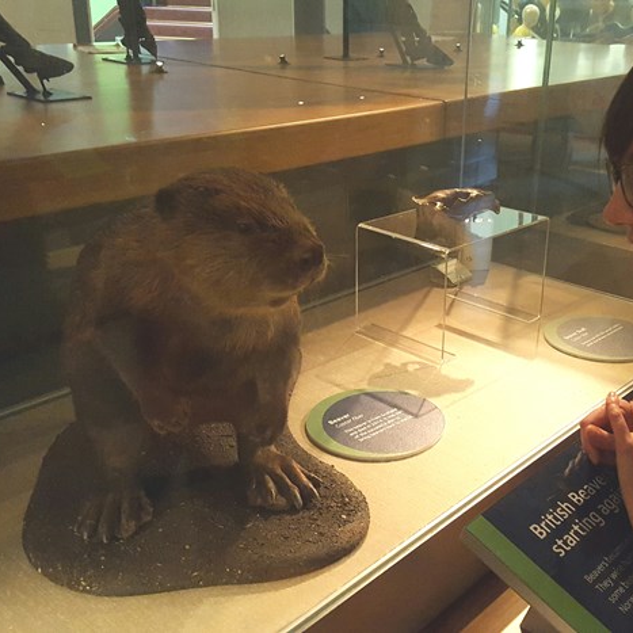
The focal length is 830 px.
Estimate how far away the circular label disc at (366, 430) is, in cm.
149.6
